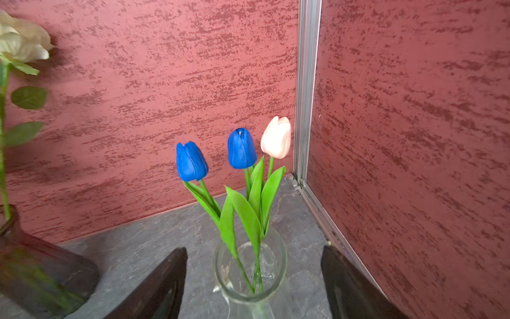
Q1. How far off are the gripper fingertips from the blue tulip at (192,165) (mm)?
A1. 127 millimetres

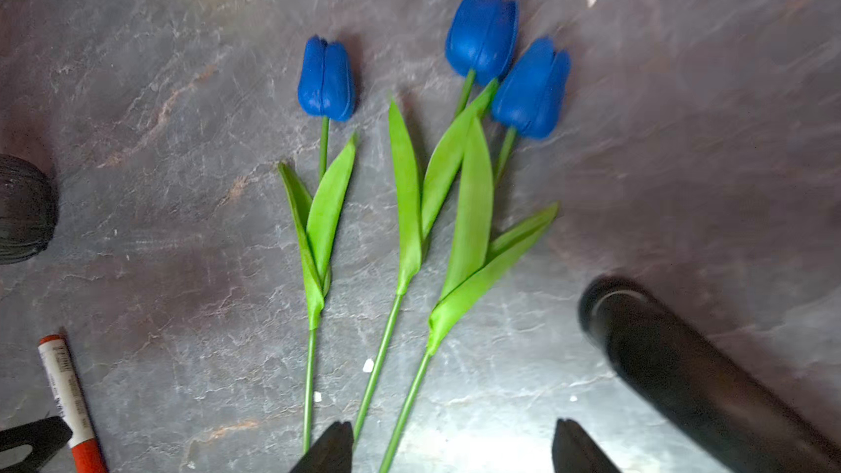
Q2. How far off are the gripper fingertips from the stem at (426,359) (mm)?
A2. 105 millimetres

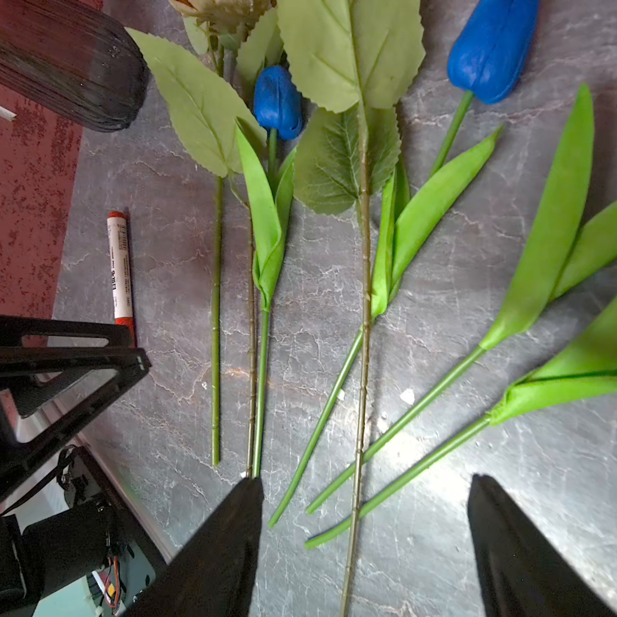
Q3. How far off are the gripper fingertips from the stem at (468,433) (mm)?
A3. 102 millimetres

